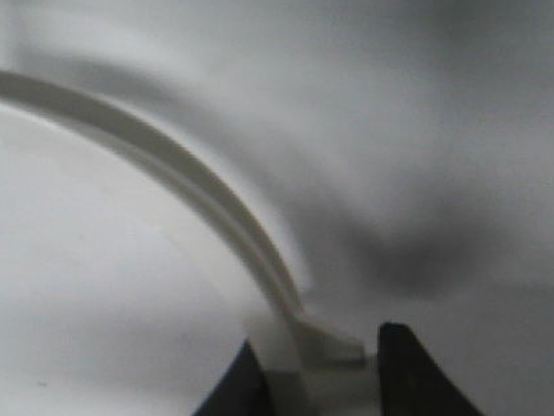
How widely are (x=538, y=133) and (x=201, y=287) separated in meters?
0.073

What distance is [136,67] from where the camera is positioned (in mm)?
122

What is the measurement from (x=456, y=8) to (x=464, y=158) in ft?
0.091

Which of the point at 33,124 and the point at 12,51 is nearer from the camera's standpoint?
the point at 33,124

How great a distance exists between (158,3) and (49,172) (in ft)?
0.132

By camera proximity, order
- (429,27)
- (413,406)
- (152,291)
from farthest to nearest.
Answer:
(152,291), (429,27), (413,406)

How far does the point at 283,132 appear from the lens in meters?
0.124

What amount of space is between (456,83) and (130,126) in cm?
6.0

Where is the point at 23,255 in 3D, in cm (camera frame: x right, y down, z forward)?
(-5.2, 1.0, 13.9)

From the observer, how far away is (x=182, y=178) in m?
0.092

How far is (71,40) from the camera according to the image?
12.3cm

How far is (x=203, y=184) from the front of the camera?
0.096 metres

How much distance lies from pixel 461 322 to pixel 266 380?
0.187 feet

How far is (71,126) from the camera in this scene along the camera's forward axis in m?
0.087

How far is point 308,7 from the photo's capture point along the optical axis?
0.381 feet

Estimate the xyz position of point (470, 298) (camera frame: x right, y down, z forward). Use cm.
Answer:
(4.0, 1.9, 13.2)

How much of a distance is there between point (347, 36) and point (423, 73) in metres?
0.015

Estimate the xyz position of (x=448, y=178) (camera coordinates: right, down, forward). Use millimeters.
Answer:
(33, -6, 124)

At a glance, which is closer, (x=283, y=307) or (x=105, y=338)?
(x=283, y=307)

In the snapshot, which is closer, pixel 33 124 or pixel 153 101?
pixel 33 124

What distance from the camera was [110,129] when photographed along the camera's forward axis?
0.091m

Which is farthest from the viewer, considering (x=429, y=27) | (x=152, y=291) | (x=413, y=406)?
(x=152, y=291)

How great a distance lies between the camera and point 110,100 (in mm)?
125
